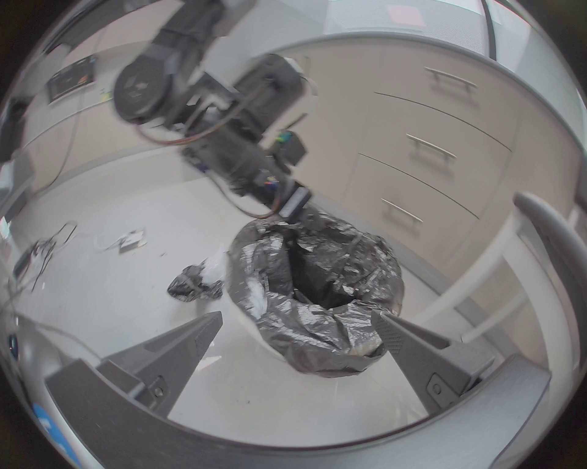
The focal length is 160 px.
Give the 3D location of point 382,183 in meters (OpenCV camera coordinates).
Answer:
(0.309, -0.178, 0.496)

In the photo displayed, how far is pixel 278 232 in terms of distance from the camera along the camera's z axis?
0.235 metres

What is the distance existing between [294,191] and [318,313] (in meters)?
0.136

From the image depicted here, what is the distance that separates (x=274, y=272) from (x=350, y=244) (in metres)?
0.136

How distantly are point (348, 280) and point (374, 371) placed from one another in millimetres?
289

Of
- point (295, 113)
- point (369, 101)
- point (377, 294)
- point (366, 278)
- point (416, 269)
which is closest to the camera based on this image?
point (377, 294)

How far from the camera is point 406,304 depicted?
43.9 cm

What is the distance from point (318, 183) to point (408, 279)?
0.565m

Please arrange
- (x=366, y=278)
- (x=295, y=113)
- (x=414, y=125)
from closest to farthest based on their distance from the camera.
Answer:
(x=366, y=278), (x=414, y=125), (x=295, y=113)

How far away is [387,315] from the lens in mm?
75

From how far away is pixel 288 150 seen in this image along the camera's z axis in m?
0.182

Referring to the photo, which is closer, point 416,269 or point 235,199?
point 416,269

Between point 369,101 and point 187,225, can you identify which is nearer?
point 369,101

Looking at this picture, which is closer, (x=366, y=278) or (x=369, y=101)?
(x=366, y=278)

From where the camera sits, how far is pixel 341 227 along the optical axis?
271 millimetres

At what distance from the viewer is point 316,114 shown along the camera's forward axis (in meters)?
0.565

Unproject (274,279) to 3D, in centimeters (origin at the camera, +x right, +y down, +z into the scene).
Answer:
(-2.7, 6.4, 21.9)

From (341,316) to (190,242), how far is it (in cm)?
54.7

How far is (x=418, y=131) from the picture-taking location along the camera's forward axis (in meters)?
0.341

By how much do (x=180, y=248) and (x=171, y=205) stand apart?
325 millimetres

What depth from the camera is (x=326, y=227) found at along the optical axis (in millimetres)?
279

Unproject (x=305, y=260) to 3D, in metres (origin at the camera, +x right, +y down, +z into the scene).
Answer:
(0.020, 0.045, 0.268)

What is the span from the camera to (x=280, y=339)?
0.117 metres
